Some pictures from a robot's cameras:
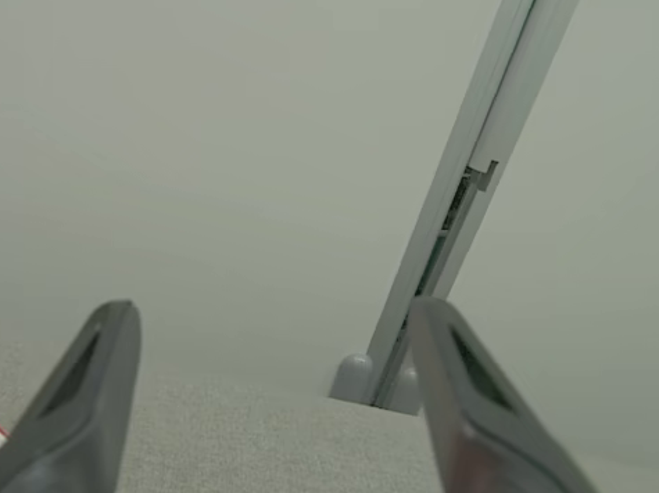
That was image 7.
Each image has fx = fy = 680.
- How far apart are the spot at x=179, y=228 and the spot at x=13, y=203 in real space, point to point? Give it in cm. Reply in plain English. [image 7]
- I'd say 17.2 centimeters.
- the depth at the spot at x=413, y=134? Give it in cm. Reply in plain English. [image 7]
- About 71.2 centimeters from the camera.
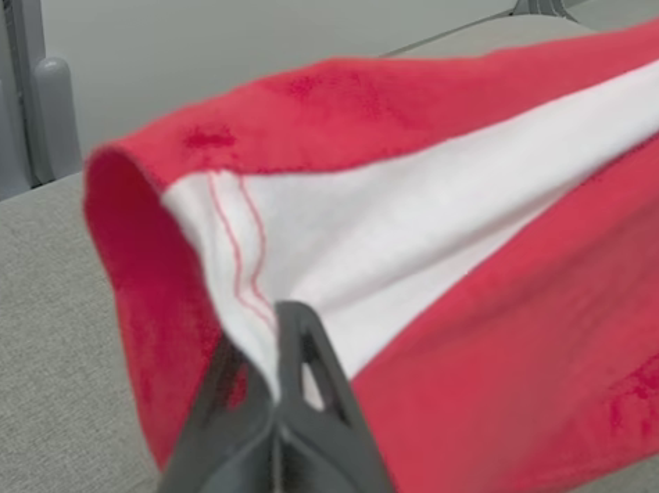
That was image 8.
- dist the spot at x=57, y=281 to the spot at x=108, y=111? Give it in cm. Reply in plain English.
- Around 46.4 centimeters.
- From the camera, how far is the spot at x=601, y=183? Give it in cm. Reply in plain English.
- I'd say 17.0 centimeters.
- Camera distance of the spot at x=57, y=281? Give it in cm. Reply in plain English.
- About 37.4 centimeters from the camera.
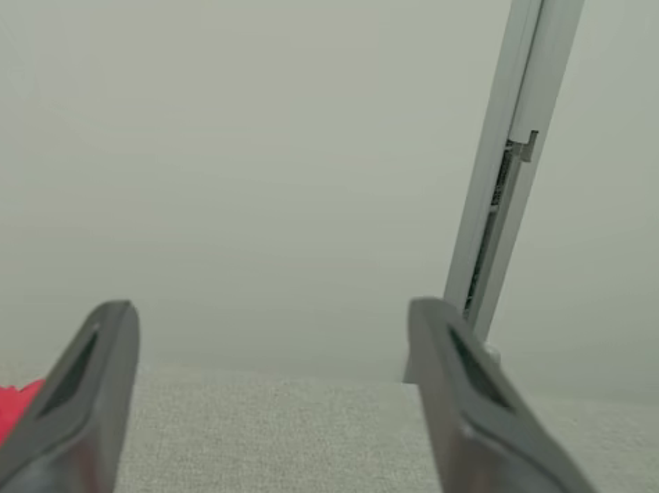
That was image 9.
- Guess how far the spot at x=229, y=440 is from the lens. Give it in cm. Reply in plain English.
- The camera is 37.9 centimeters from the spot at x=229, y=440.
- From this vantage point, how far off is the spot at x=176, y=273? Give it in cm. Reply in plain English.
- The depth is 75.6 centimeters.
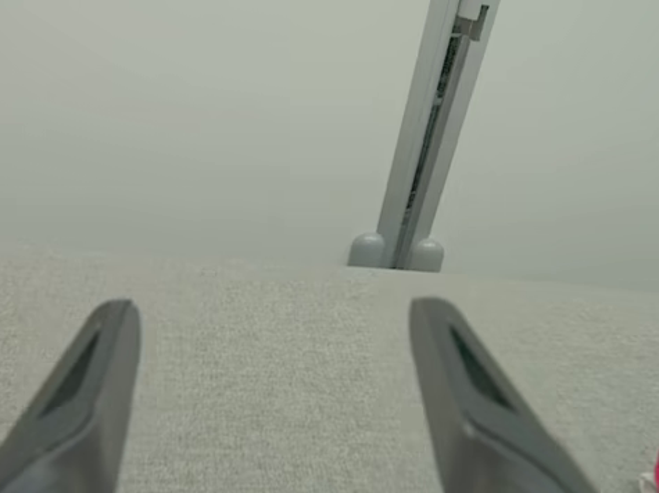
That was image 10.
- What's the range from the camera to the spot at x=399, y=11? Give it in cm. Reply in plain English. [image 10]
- Roughly 68.1 centimeters.
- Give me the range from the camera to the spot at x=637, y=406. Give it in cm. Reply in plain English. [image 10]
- Roughly 34.2 centimeters from the viewpoint.
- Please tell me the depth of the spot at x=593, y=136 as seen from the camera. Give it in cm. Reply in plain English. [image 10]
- 77.6 centimeters or so.
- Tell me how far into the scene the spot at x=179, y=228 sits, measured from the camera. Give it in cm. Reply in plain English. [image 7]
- It's about 71.7 centimeters away.
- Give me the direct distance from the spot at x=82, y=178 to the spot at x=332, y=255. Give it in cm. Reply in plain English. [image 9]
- My estimate is 28.3 centimeters.
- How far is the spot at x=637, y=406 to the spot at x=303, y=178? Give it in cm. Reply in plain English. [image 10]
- roughly 46.8 centimeters
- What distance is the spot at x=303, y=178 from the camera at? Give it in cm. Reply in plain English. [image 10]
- 74.4 centimeters, roughly.
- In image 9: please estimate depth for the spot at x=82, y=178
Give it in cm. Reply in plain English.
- Maybe 70.7 centimeters.
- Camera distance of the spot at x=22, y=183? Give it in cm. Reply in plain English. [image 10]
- About 69.1 centimeters from the camera.
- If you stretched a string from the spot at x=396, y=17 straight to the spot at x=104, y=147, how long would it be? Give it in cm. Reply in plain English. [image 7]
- That's roughly 31.5 centimeters.
